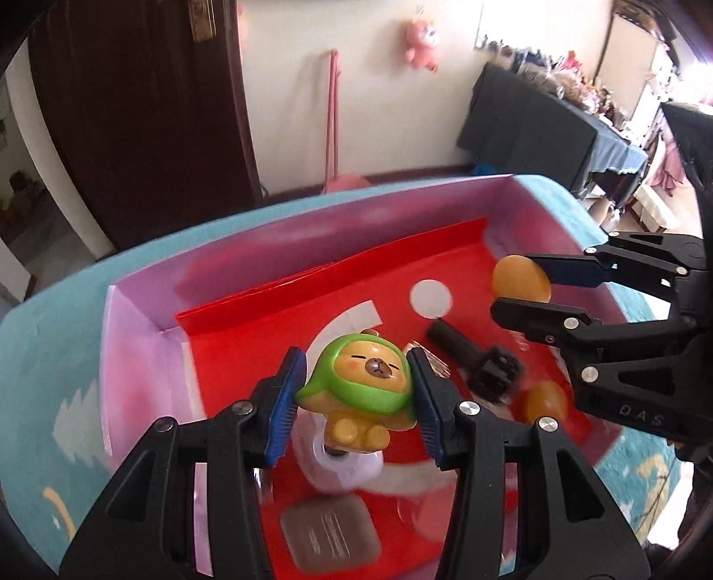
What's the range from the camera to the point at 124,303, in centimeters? Approximately 12.6 cm.
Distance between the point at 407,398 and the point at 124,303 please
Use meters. approx 0.166 m
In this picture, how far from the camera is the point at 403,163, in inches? 51.6 in.
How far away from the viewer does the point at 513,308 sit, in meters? Looks like 0.111 m.
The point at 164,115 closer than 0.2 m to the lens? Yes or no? no
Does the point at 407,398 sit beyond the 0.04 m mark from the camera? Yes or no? yes
